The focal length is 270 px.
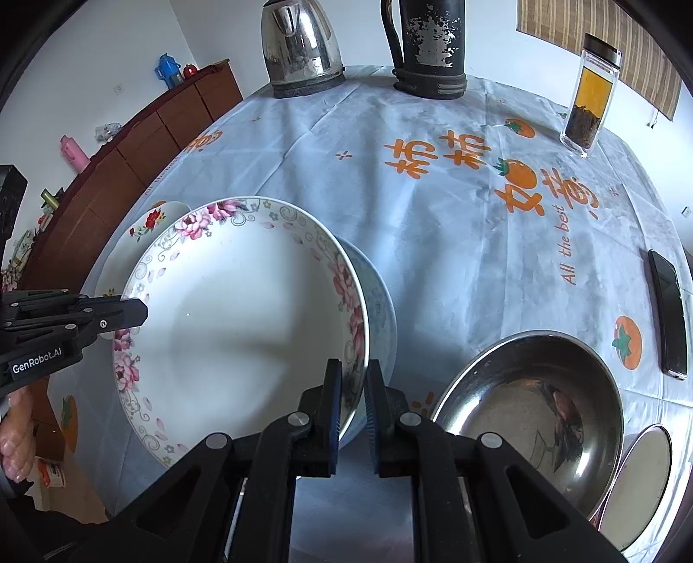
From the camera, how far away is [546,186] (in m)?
0.227

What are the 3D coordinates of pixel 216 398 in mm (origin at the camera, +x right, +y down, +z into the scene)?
(-84, 63, 145)

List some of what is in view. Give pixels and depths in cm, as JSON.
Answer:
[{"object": "pink-flowered plate", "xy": [243, 320], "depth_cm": 16.0}]

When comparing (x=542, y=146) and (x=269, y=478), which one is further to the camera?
(x=542, y=146)

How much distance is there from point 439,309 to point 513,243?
3.94 inches

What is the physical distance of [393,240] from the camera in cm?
21.7

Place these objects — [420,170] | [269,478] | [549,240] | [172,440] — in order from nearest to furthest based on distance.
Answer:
[269,478] < [172,440] < [549,240] < [420,170]

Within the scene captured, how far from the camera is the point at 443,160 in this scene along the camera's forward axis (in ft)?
0.850

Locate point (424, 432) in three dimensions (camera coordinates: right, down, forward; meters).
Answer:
(0.022, 0.040, 0.070)

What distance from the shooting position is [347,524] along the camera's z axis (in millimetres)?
127

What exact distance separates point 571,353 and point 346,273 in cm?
13.0

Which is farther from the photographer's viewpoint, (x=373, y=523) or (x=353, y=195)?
(x=353, y=195)

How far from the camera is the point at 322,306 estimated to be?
14.9cm

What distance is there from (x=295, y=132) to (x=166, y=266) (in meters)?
0.286

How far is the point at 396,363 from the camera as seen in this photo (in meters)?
0.173

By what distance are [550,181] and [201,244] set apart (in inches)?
14.50

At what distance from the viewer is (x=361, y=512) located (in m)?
0.130

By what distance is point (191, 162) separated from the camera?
1.168ft
